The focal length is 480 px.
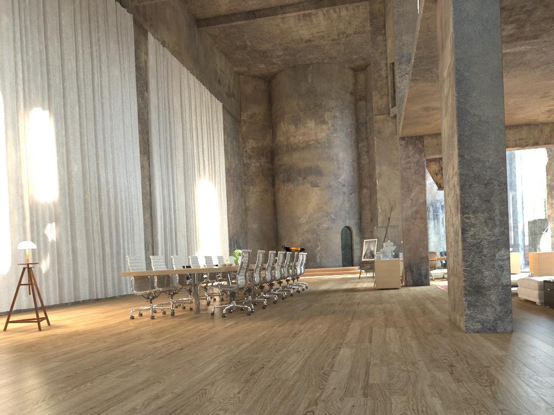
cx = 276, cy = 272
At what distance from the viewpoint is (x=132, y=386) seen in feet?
10.7

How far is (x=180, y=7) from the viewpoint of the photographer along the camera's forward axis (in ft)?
62.7

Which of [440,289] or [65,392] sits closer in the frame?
[65,392]

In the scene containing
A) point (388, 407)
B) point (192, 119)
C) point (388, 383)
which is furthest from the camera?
point (192, 119)

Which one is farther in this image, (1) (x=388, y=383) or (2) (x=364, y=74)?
(2) (x=364, y=74)

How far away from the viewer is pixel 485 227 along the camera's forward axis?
185 inches

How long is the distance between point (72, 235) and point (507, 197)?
9.90m

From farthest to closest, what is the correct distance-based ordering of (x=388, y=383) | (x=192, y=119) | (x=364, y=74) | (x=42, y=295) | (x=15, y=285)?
(x=364, y=74) > (x=192, y=119) > (x=42, y=295) > (x=15, y=285) > (x=388, y=383)

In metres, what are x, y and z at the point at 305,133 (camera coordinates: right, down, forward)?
(1.59, -7.64, 26.19)

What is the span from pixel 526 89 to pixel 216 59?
57.5 feet

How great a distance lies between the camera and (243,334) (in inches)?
212

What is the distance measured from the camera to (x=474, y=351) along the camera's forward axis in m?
3.86

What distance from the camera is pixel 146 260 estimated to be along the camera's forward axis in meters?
15.4

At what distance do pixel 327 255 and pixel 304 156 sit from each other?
5.61 metres

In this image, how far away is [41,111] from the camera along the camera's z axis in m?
10.5

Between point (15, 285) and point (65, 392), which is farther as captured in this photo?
point (15, 285)

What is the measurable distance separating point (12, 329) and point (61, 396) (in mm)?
4577

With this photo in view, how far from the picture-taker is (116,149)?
13.6 metres

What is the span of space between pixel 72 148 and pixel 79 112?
1091 millimetres

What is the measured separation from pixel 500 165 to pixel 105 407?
13.6 ft

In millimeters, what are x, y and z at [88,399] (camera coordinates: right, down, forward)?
(-1186, 802, 2991)

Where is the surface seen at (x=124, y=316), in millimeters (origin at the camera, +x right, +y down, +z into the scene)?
(-2573, 765, 8032)

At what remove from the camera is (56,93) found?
36.4 feet
